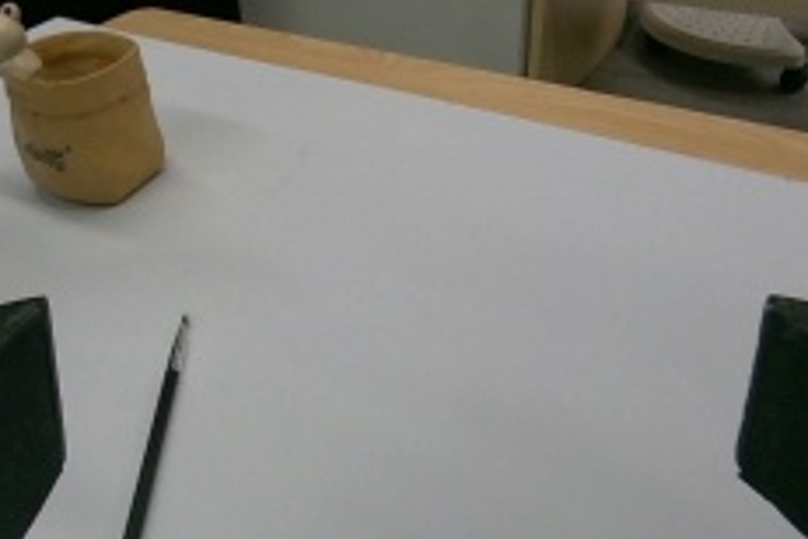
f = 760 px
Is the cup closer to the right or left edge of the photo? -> left
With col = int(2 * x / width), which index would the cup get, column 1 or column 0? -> column 0
